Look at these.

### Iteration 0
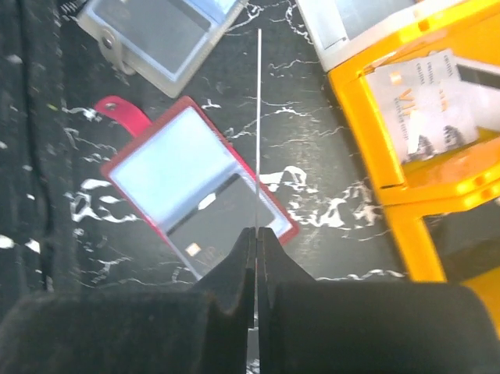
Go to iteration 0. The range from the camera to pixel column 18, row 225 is 32.3 centimetres.

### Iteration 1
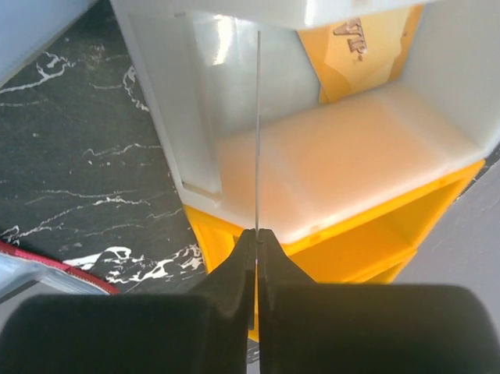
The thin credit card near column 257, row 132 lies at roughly 19.9 centimetres from the camera.
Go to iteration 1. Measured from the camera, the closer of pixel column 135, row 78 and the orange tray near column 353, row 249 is pixel column 135, row 78.
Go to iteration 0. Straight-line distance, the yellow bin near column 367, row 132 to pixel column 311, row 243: 11.4 centimetres.

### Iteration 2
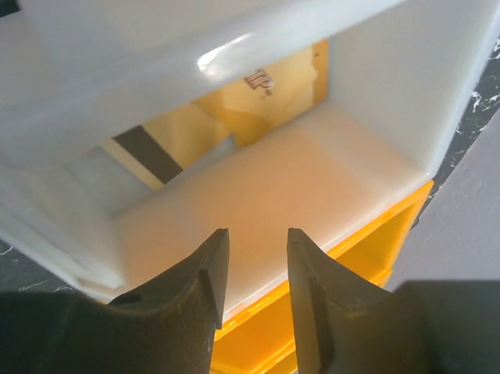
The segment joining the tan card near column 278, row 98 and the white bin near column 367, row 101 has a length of 4.7 centimetres.
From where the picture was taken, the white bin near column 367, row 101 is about 17.5 centimetres away.

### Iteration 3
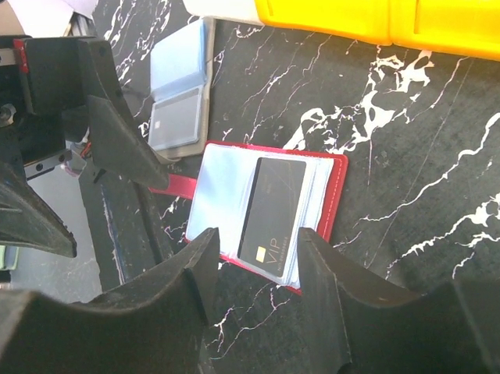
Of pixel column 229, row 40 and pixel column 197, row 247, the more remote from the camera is pixel column 229, row 40.

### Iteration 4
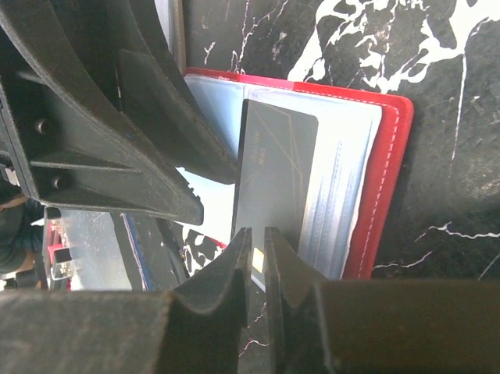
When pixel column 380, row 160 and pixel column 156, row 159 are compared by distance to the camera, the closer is pixel column 380, row 160.
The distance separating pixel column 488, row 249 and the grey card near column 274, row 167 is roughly 8.4 centimetres.
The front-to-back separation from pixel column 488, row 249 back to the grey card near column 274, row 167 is 5.3 centimetres.
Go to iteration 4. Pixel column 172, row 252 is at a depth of 29.7 centimetres.
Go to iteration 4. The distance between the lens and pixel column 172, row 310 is 3.8 centimetres.
